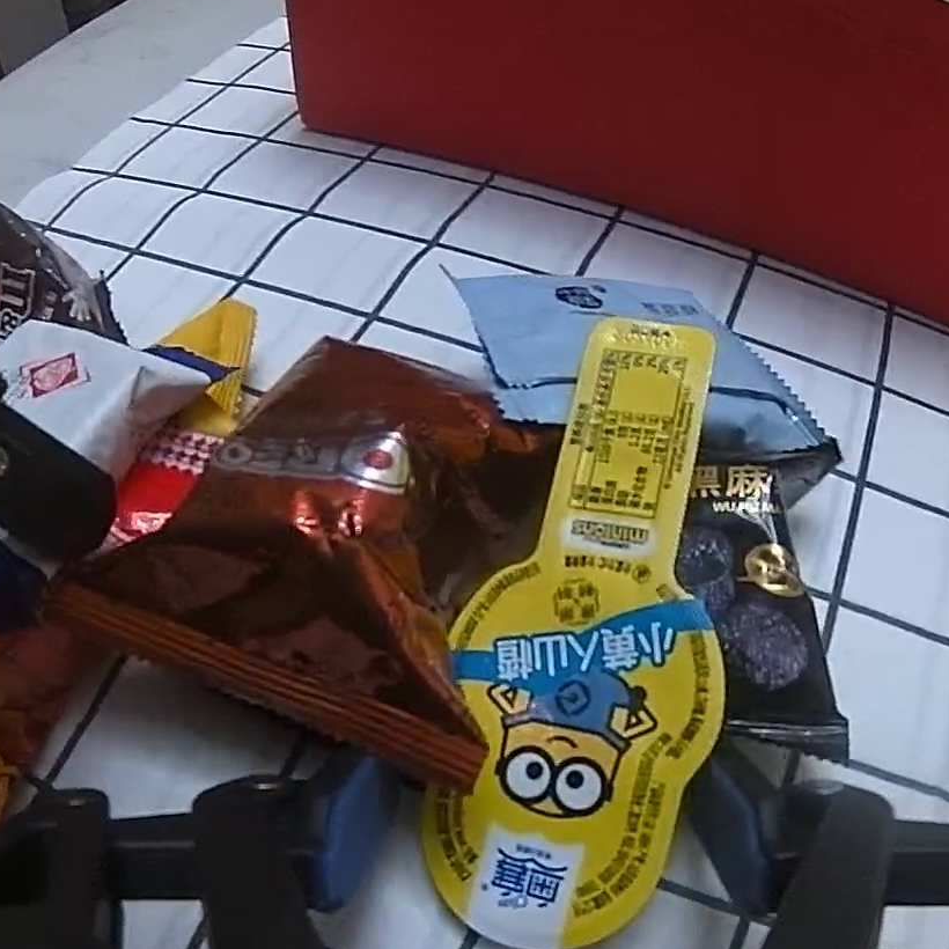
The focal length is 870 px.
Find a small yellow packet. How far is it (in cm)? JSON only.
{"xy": [586, 660], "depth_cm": 14.7}
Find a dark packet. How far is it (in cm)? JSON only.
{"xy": [740, 566], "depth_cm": 16.0}
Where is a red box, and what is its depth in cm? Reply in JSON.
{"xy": [837, 65], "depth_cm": 19.5}
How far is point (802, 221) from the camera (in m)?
0.245
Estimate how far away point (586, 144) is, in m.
0.255
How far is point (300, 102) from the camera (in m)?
0.283
